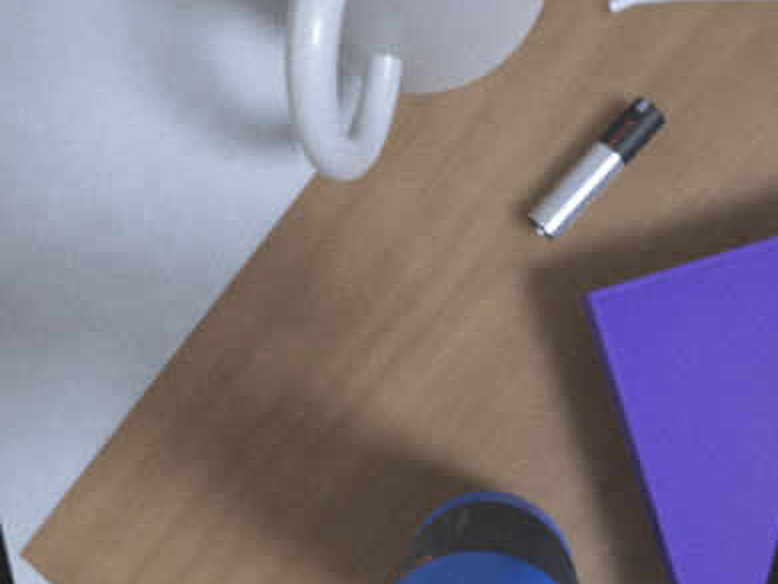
> Is the battery on the gripper's line, within 40 mm?
no
> Find the left/right offset of point (x=537, y=313) relative to the tips of the gripper. Answer in mm. Roughly is fine. Tell me briefly.
About 40 mm to the right.
> How far would the fingers have to move in a straight line to touch point (x=317, y=411), in mm? Roughly is fine. Tell me briefly.
approx 129 mm
> If I'm looking through this camera, how far away is the battery, in mm? Roughly is fine. Tell me briefly.
Roughly 213 mm from the viewpoint.
> How far is point (x=537, y=313) beyond where the jaws currently end, along the gripper axis, in mm? Roughly is fine. Tell me briefly.
Close to 122 mm.
